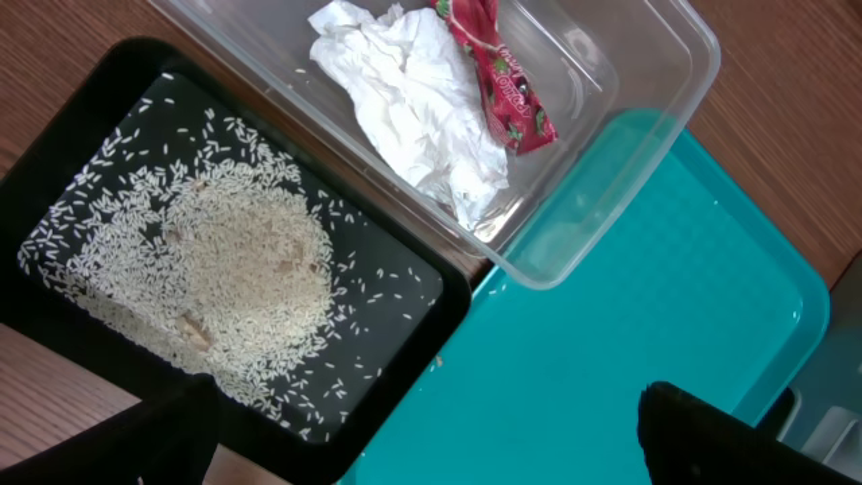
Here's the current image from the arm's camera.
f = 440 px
lateral offset of the large teal tray located at (690, 307) from the gripper fingers? I need it in centimeters. Reply in plain English. Around 23.3 cm to the right.
gripper-frame offset to the red snack wrapper? I need it in centimeters. Reply in plain English. To get to the red snack wrapper: 5.9 cm to the right, 1.3 cm up and 22.4 cm forward.
Sideways and up-down adjustment to point the claw at the white napkin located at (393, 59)? I need it in centimeters. Reply in plain English. Shift it 2.5 cm to the left and 5.5 cm up.
Compared with the jaws, is the black tray located at (310, 462) on the left or the right? Reply in plain English. Left.
Tell me the along-axis distance from the gripper's tips to the large teal tray located at (690, 307). I need it in centimeters. Reply in plain English. Still 25.7 cm.
